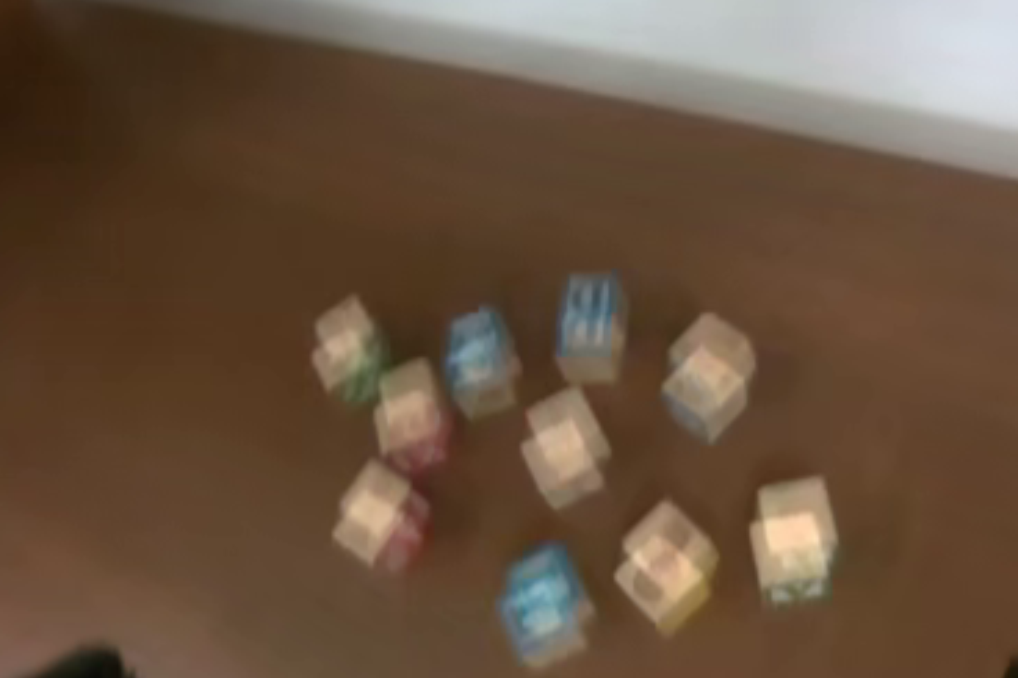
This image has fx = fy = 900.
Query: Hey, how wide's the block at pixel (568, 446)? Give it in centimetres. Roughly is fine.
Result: about 4 centimetres
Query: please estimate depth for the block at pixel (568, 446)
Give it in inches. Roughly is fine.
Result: about 18 inches
